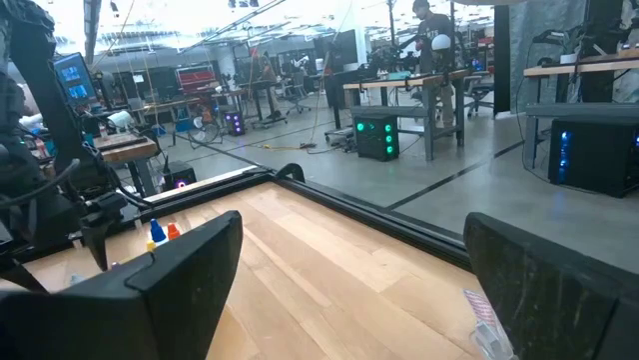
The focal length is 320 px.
sensor-to-spot at pixel <495, 27> distance:
12.3 feet
the spot at pixel <194, 63> depth value:
14.4 feet
the spot at pixel <470, 24> depth value:
13.3 feet
distance from camera to the spot at pixel <518, 56>:
12.3 feet
lens-to-spot at pixel <21, 112> distance:
1.2 feet
nearer to lens (the spot at pixel <602, 224> / the spot at pixel <389, 179>):
the spot at pixel <602, 224>
